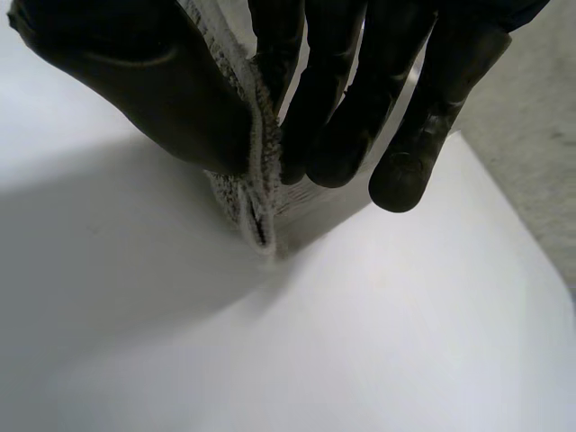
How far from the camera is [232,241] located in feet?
0.55

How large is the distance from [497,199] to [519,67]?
20.0 centimetres

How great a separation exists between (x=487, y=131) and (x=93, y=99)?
23.64 inches

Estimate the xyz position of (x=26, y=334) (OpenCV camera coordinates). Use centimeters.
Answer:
(-7.8, 3.7, 10.6)

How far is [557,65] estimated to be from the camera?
0.50m

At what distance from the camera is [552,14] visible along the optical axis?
49.0 cm

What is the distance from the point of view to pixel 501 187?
0.59m

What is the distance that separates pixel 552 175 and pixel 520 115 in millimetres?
107

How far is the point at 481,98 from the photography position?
1.865 feet

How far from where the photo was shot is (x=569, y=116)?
1.689 ft

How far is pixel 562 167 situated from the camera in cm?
53.9

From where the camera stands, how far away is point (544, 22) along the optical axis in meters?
0.50

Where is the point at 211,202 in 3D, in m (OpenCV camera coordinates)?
(-0.036, -0.005, 0.172)

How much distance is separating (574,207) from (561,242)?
62mm

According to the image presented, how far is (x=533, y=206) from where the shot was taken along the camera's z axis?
0.58 meters

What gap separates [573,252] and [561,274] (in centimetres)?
4.2

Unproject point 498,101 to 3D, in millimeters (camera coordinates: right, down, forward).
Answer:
(338, -177, 557)
